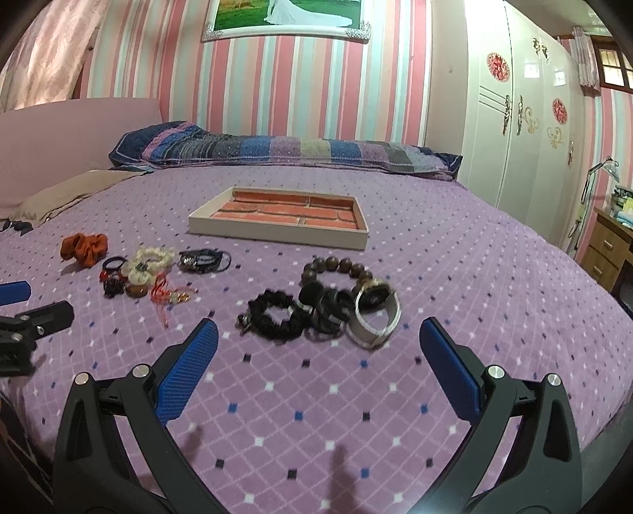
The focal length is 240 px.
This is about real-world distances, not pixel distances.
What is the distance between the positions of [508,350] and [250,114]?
2033 millimetres

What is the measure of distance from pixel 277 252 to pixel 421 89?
1.993m

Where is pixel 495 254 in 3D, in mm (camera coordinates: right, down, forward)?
(400, 6, 437)

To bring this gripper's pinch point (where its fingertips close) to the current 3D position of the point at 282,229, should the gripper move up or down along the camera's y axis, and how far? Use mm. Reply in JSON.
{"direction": "up", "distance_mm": 73}

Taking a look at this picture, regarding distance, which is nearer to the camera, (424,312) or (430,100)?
(424,312)

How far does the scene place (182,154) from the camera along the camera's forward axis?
3.888ft

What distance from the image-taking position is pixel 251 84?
154.8 centimetres

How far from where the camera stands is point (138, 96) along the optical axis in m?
1.306

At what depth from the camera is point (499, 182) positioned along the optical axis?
128.5 cm

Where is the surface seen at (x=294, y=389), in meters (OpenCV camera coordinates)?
(-0.018, 0.115, 0.180)

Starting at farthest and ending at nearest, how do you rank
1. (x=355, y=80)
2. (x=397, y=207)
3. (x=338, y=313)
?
(x=355, y=80)
(x=397, y=207)
(x=338, y=313)

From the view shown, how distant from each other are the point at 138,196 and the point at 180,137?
3.149 feet

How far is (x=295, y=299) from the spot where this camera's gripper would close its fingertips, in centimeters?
15.5

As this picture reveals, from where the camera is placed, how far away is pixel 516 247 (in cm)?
48.8

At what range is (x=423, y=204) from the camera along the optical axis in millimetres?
735

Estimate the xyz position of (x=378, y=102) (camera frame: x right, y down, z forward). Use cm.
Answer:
(49.1, -117.3, 162.5)

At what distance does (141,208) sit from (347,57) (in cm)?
181.0

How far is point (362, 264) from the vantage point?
0.371 meters

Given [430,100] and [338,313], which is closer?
[338,313]

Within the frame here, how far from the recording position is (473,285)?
32.3cm

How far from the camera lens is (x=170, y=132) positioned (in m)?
1.352

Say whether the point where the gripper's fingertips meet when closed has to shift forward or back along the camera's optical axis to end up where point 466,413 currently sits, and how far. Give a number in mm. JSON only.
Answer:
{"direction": "back", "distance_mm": 72}

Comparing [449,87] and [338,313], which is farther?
[449,87]

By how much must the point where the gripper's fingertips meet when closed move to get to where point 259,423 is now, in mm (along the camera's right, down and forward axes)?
(-45, 96, 22)

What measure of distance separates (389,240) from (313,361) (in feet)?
1.072

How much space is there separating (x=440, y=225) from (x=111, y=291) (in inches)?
27.14

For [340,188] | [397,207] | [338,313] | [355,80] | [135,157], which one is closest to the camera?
[338,313]
